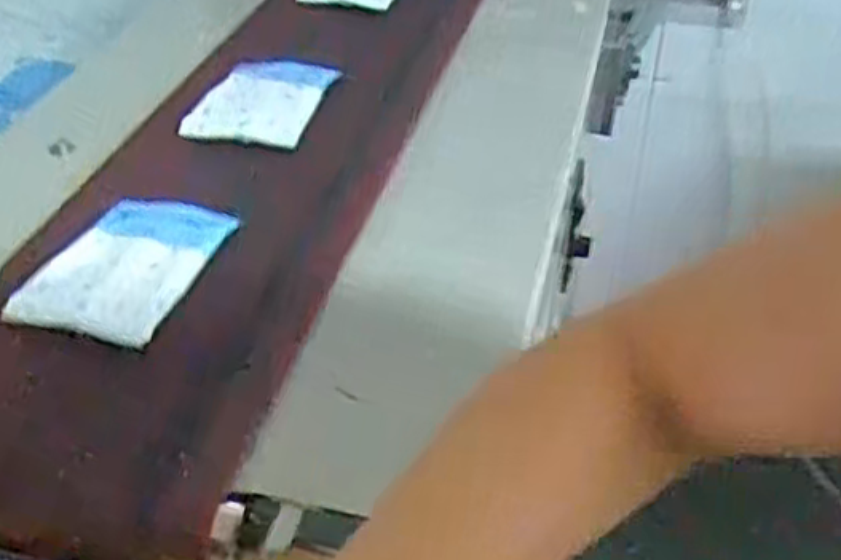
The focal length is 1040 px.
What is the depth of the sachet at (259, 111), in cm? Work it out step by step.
Endpoints: (178, 133), (340, 74)
Physical size ≈ 13.0 cm
Size in pixels = √((340 - 178)² + (133 - 74)²) = 172 px
Depth = focal length × physical size / size in pixels = 1040 × 13.0 / 172 = 78.6 cm
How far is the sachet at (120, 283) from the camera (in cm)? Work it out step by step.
Endpoints: (1, 319), (239, 221)
Physical size ≈ 15.1 cm
Size in pixels = √((239 - 1)² + (319 - 221)²) = 257 px
Depth = focal length × physical size / size in pixels = 1040 × 15.1 / 257 = 61.1 cm
